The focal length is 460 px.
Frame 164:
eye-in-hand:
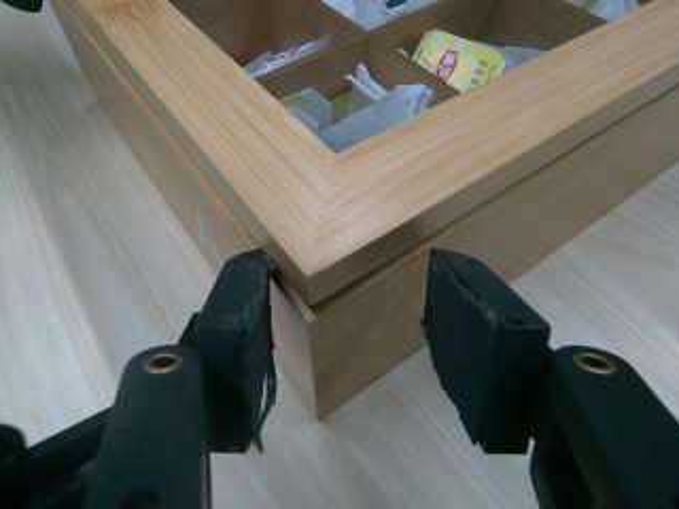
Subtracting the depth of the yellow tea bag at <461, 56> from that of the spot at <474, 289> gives -93 mm.
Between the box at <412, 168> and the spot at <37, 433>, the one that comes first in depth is the box at <412, 168>.
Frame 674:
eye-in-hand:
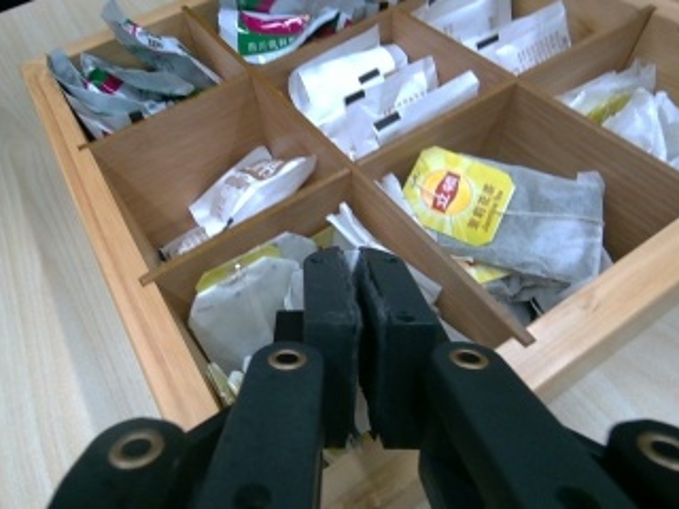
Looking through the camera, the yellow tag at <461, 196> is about 151 mm away.
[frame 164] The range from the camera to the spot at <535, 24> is 184 mm.
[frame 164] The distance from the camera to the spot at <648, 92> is 131 mm.
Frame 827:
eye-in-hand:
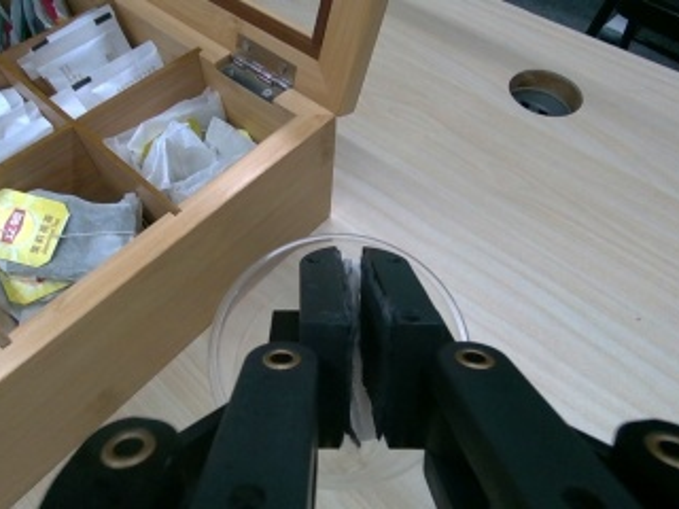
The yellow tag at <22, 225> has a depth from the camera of 175 mm.
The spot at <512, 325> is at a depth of 231 mm.
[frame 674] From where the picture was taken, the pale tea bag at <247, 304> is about 138 mm away.
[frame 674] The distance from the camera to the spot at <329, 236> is 151 mm.
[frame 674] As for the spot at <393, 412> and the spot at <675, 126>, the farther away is the spot at <675, 126>.
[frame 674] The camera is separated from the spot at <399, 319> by 79 mm.
